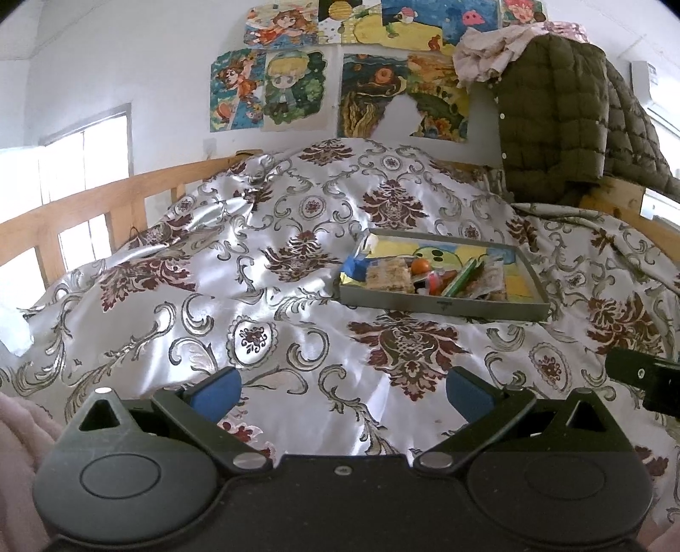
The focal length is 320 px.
Operator: depth of the wooden bed rail at x=85, y=208
Robot: 16.0 inches
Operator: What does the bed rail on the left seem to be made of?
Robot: It seems to be made of wood.
Operator: Would you say point x=491, y=314 lies more than 11 inches from where the camera is? Yes or no?
Robot: Yes
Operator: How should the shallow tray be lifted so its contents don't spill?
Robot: Keep it level
Operator: Tell me how far it is between the spot at x=355, y=269 and the shallow grey tray at x=446, y=305.
Robot: 7.3 inches
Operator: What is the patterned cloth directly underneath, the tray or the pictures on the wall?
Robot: The tray
Operator: does the spot at x=355, y=269 sit closer to the lens than the spot at x=460, y=280 does
Yes or no?
Robot: No
